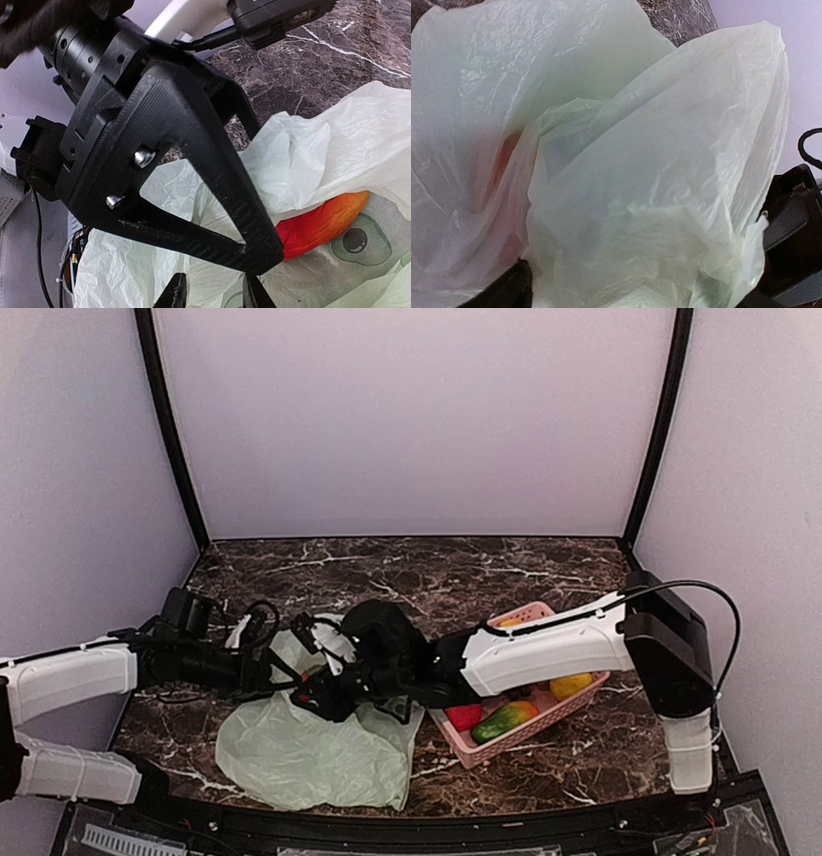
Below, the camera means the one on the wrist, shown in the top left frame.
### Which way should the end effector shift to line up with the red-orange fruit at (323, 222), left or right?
Right

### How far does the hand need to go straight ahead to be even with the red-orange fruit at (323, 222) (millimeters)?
Approximately 62 millimeters

